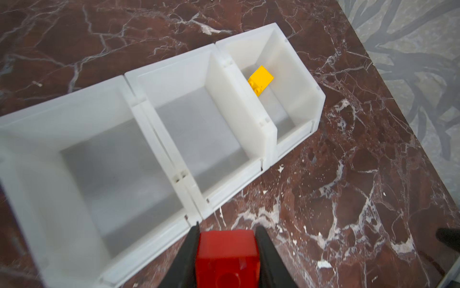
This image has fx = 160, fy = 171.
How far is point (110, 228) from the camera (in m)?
0.202
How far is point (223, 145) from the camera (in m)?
0.270
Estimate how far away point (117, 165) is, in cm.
22.1
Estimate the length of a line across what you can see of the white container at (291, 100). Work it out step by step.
True size ≈ 18.5 cm
Edge pixels: (252, 30), (302, 140)
Apparent size = √((302 − 252)² + (140 − 30)²) = 121 px
